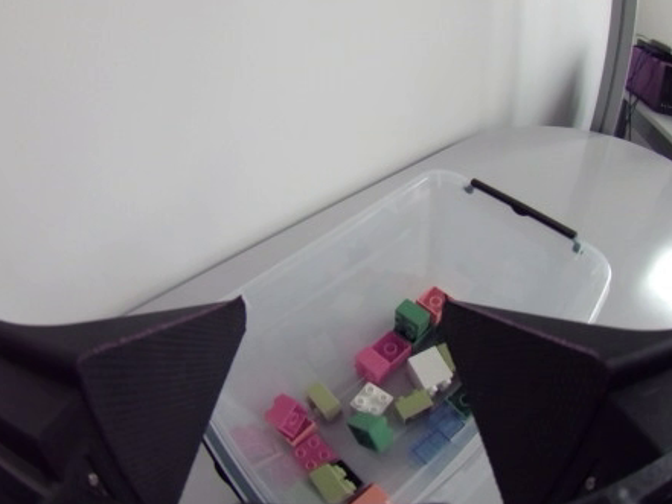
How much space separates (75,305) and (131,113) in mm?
288

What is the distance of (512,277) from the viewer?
0.955 ft

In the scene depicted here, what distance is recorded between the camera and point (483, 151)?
0.645m

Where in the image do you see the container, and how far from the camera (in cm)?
(325,267), 26.4 cm

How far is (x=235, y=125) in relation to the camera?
0.411 meters

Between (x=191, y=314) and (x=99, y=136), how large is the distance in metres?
0.361

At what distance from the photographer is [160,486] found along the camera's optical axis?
5.6 cm

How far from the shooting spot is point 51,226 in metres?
0.322

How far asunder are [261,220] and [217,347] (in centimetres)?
44.8

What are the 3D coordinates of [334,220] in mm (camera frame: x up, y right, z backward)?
(51, -2, -547)

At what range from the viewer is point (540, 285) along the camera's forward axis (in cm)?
26.6

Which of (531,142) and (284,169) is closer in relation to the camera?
(284,169)

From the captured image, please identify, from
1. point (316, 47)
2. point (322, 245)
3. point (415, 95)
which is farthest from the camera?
point (415, 95)

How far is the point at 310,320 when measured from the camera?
0.917 feet

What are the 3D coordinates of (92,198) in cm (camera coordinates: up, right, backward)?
(5.7, -30.0, -34.4)

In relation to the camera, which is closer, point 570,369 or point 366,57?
point 570,369

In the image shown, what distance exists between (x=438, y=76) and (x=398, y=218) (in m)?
0.422

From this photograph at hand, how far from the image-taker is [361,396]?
12.51 inches
